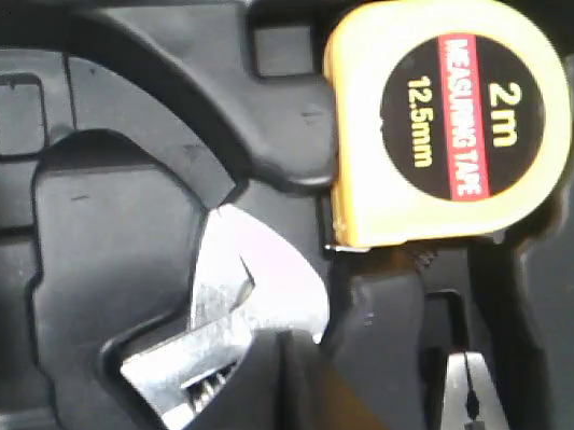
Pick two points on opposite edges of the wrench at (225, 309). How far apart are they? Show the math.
Physical size ≈ 4.7 cm
Edge pixels: (133, 386), (296, 251)
Apparent size = √((296 - 133)² + (386 - 251)²) = 212 px
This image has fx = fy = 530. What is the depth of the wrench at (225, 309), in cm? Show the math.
Depth = focal length · physical size / apparent size = 530 · 4.7 / 212 = 11.8 cm
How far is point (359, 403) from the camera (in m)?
0.086
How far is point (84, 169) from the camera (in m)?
0.120
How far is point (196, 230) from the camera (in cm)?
12.3
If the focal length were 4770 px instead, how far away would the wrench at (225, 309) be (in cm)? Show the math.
Depth = focal length · physical size / apparent size = 4770 · 4.7 / 212 = 105.8 cm
